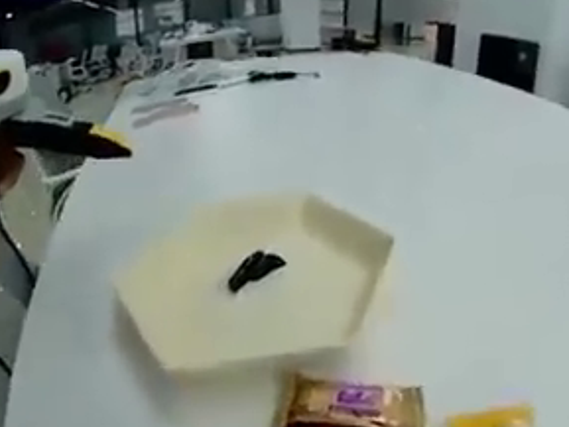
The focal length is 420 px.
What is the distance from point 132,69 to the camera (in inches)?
243.70

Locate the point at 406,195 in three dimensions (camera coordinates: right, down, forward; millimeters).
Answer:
(138, -23, 462)

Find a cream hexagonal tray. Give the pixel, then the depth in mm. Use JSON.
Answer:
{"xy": [186, 323], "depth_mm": 293}

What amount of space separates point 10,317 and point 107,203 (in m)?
0.21

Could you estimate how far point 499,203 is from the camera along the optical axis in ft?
1.44

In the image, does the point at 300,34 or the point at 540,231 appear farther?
the point at 300,34

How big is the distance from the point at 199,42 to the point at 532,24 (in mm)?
4162

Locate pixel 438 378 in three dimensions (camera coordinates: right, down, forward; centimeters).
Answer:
(9.6, 10.3, 23.3)

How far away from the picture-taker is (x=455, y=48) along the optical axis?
309.7 centimetres

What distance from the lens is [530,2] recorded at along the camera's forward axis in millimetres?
2262

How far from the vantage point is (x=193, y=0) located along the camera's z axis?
19.640 feet

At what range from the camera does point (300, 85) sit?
1.08 m

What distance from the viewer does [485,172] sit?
0.52m

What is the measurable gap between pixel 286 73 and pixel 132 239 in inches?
36.61

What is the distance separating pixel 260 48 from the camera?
6.06m

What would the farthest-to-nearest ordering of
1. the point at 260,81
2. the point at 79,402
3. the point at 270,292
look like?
the point at 260,81 → the point at 270,292 → the point at 79,402

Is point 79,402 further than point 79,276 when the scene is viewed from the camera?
No

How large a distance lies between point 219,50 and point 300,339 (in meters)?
5.62
